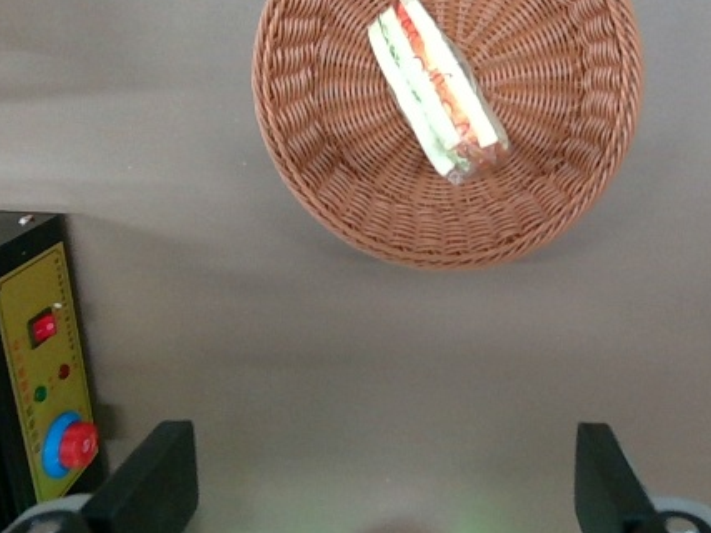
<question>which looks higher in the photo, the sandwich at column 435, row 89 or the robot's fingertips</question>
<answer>the sandwich at column 435, row 89</answer>
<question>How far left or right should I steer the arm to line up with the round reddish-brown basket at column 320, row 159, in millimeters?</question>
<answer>left by 85</answer>
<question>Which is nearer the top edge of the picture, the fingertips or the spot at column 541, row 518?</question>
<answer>the fingertips</answer>
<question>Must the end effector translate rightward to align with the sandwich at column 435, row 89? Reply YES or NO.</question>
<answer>YES</answer>
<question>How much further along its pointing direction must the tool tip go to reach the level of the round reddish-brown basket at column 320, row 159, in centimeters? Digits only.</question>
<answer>39.0</answer>
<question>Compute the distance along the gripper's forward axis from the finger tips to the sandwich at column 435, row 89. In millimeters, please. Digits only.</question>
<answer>305</answer>
